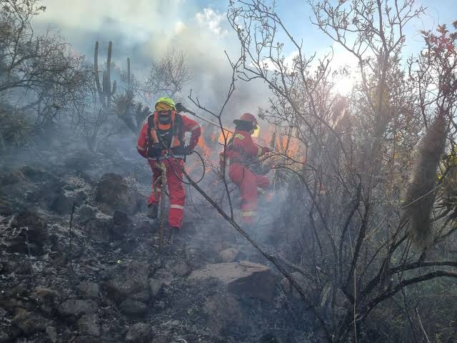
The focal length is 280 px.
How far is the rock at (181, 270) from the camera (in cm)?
334.6
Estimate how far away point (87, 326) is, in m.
2.24
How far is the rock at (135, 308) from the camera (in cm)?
256.4
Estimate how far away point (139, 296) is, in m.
2.68
